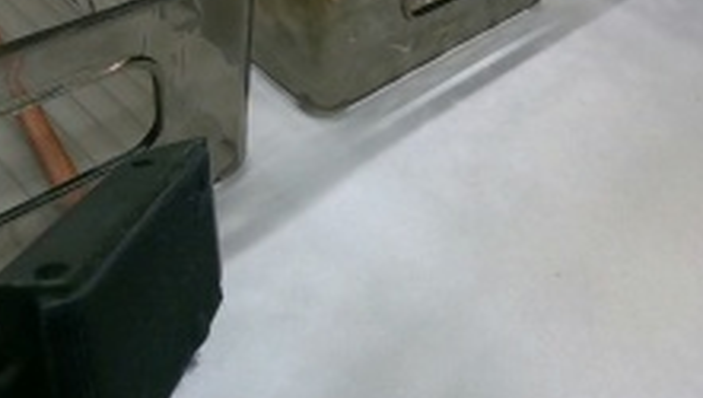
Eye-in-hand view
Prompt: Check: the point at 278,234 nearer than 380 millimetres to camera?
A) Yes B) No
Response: A

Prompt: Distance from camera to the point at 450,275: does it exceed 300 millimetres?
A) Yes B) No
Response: B

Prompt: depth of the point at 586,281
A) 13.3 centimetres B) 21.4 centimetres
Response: B

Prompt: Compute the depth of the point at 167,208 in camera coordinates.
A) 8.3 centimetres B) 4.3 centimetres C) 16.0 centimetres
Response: A

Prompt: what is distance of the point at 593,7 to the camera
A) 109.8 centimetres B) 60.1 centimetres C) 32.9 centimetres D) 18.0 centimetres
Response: C

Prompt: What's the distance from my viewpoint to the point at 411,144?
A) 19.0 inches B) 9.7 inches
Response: B

